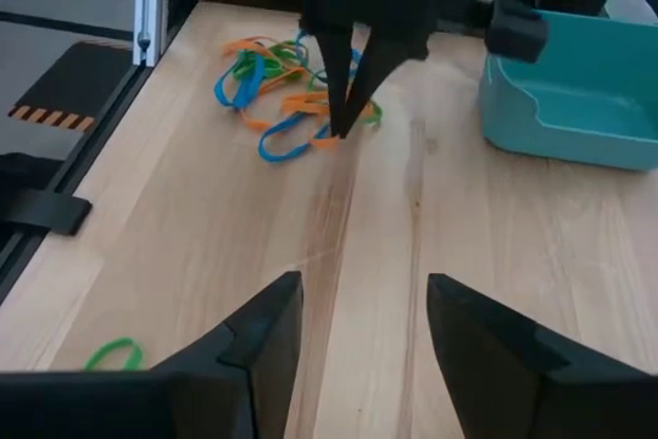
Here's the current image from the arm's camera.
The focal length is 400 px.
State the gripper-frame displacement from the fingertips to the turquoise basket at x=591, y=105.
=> Right: 20.9 centimeters, up: 3.1 centimeters, forward: 24.8 centimeters
